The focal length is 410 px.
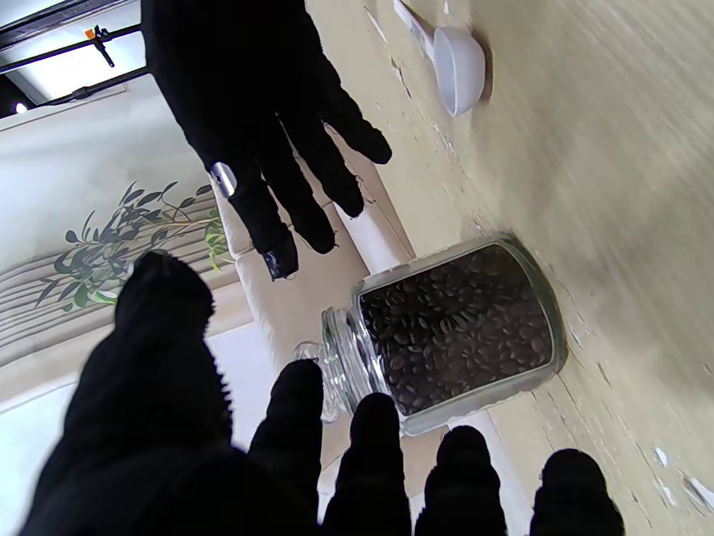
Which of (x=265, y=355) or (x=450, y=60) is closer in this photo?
(x=450, y=60)

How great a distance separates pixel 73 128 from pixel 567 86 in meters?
1.169

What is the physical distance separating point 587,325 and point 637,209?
0.309 ft

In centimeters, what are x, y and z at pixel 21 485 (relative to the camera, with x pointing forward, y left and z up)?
(63.7, 52.1, -33.9)

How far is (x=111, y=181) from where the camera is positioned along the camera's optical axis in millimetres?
897

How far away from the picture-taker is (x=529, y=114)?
210 mm

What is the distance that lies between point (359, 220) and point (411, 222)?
0.435ft

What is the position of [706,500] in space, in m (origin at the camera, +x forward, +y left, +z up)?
(0.176, -0.160, -0.107)

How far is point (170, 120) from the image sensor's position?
99.7cm

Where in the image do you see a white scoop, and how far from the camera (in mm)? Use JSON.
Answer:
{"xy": [459, 68], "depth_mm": 227}

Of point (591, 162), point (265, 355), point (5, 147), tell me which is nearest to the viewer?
point (591, 162)

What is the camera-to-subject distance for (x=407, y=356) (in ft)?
0.825

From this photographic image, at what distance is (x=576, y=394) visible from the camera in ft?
0.900

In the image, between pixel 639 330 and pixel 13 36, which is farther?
pixel 13 36

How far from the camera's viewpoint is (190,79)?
0.215 meters

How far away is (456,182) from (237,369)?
17.71 inches

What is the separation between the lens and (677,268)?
14.4cm

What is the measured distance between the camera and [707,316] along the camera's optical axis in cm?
13.8
